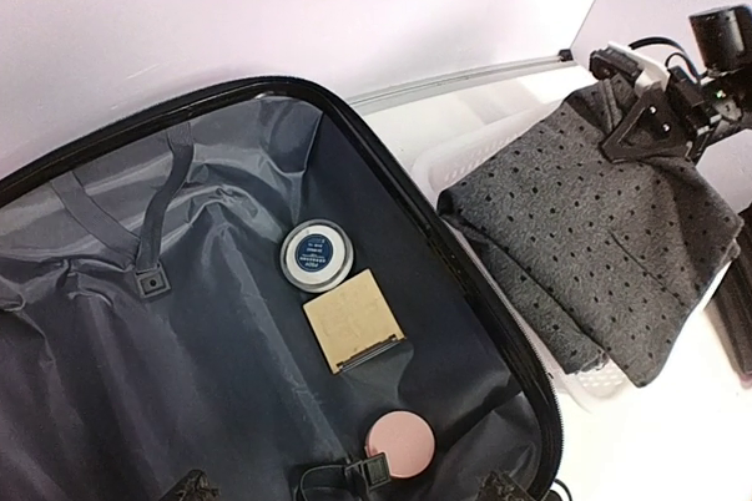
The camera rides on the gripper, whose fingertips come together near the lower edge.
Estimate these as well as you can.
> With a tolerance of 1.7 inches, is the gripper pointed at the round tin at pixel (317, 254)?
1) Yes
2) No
2
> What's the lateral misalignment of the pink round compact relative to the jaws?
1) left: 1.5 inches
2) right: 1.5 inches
2
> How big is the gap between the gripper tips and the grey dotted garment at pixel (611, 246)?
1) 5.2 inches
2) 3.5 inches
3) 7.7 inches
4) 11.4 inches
4
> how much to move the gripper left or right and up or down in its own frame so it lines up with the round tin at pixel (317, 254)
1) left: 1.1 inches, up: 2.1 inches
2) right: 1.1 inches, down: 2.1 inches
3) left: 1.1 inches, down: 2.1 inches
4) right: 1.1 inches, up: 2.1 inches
3
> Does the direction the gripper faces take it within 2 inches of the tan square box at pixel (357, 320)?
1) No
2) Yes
1
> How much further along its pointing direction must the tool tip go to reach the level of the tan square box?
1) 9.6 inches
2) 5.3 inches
1
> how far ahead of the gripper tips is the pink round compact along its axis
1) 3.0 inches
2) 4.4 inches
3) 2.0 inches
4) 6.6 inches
4
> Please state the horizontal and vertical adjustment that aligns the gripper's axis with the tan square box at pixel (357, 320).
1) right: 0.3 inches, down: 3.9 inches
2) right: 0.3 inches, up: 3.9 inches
1
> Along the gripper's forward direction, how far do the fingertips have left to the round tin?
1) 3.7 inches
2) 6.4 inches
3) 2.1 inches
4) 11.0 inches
4
